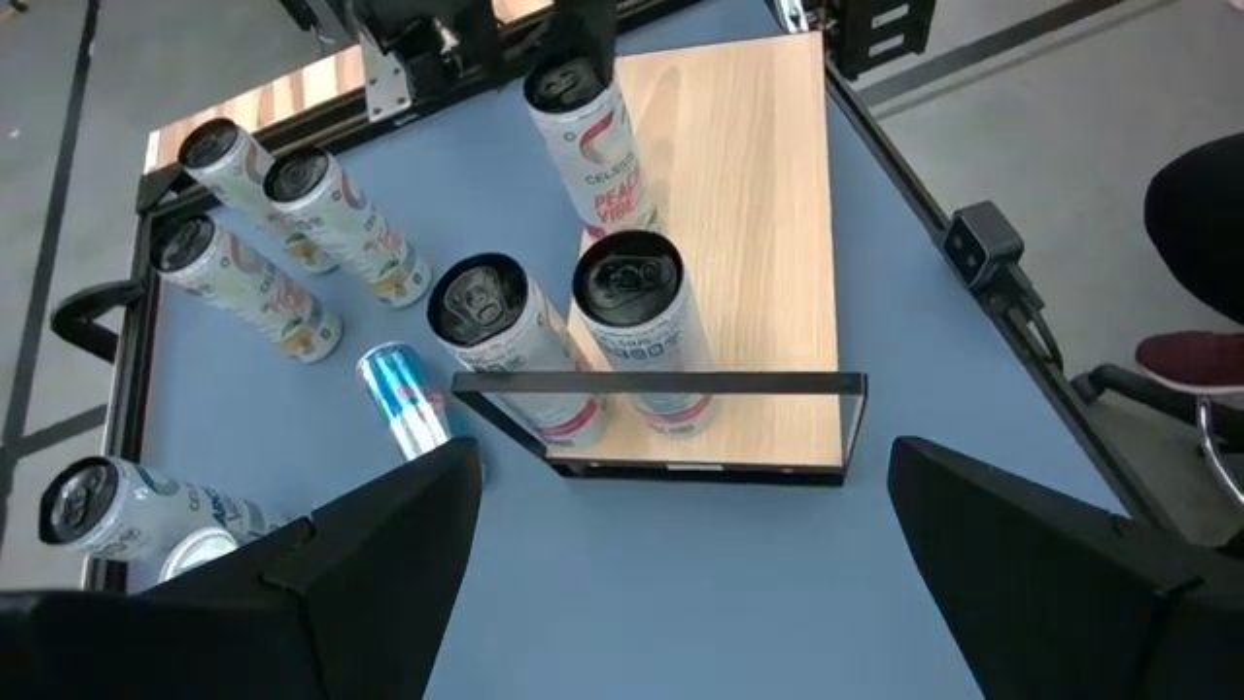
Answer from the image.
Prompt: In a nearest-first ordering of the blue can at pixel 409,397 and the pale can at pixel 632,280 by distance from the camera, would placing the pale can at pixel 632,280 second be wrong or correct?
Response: wrong

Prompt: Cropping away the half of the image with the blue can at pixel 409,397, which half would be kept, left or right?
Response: right

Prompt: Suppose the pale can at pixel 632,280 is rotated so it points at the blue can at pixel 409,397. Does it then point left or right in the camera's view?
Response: left

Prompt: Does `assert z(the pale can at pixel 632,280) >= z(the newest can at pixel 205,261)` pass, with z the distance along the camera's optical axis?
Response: no

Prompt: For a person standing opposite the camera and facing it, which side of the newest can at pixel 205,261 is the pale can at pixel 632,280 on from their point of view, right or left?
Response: left

